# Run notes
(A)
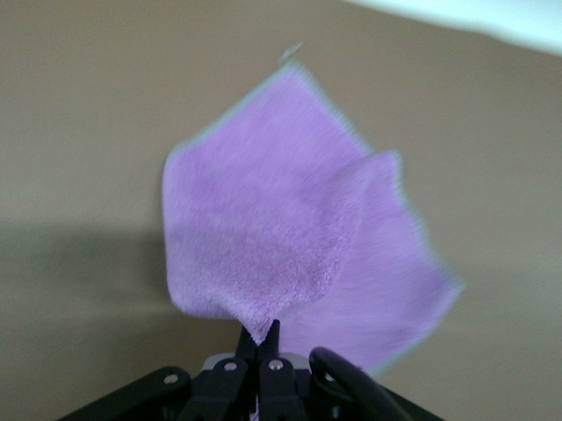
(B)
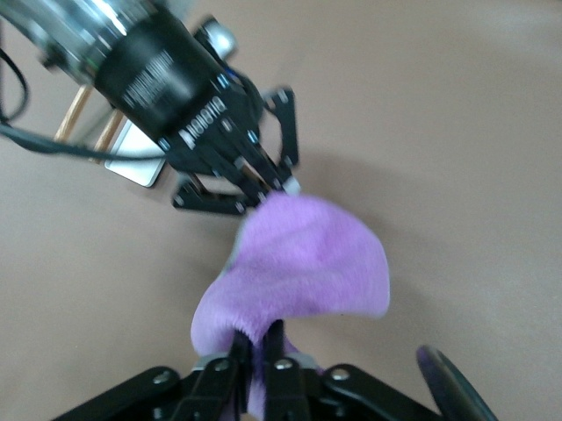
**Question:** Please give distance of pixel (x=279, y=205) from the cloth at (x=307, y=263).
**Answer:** Roughly 4.2 centimetres

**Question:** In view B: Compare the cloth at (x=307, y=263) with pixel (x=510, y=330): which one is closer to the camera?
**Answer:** The cloth at (x=307, y=263)

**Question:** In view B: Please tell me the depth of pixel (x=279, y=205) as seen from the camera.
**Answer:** Roughly 21.1 centimetres

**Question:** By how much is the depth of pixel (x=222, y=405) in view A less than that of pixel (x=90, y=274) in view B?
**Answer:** 44.6 centimetres

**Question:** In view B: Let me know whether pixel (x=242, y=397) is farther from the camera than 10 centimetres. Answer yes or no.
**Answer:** Yes

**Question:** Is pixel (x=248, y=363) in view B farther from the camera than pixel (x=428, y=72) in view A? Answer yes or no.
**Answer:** No

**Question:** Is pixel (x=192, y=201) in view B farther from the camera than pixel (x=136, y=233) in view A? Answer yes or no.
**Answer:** Yes

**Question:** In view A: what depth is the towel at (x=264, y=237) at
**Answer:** Roughly 20.0 centimetres

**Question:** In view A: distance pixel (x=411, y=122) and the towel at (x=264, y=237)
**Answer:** Roughly 14.7 centimetres

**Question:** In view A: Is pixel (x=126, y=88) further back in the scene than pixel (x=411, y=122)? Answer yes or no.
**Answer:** No

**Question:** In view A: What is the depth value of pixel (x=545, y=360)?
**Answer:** Roughly 24.5 centimetres

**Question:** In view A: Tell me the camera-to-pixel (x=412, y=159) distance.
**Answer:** Roughly 25.0 centimetres

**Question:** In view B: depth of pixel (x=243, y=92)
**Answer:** Roughly 22.2 centimetres

